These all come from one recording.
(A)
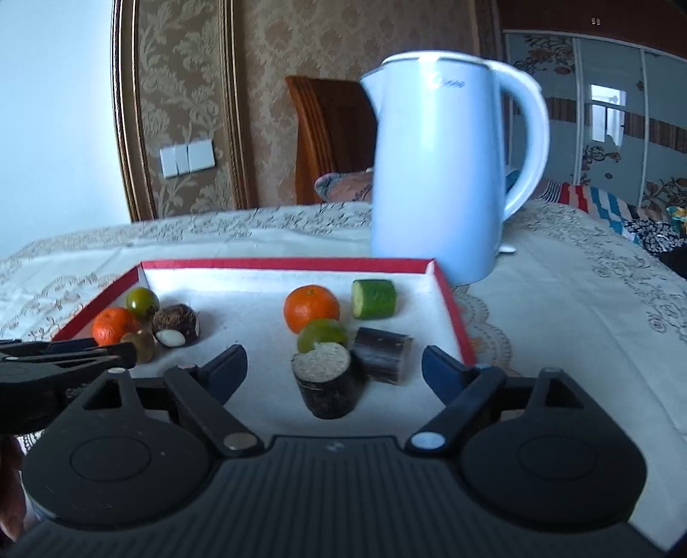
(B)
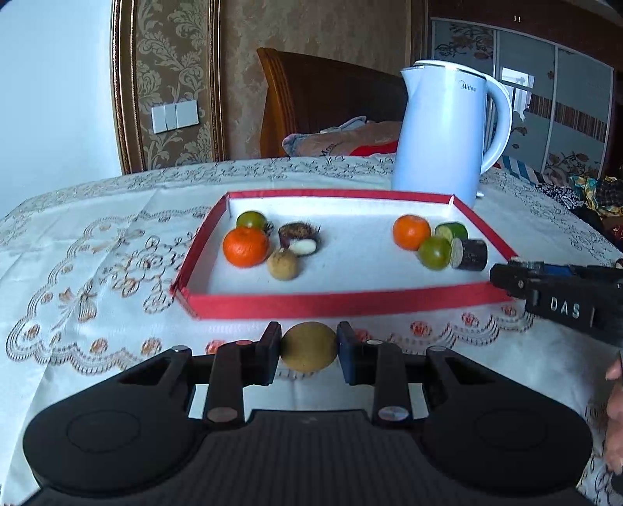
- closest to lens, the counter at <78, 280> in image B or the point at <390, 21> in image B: The counter at <78, 280> in image B
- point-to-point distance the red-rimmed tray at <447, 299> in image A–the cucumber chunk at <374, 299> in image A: 0.057 metres
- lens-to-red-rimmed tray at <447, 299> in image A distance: 0.235 metres
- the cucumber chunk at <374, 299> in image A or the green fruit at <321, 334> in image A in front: The green fruit
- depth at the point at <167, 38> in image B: 0.662 metres
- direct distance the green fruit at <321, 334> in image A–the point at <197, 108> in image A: 0.956 metres
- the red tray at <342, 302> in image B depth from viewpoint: 0.214 metres
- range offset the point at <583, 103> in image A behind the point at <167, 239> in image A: 1.630 metres
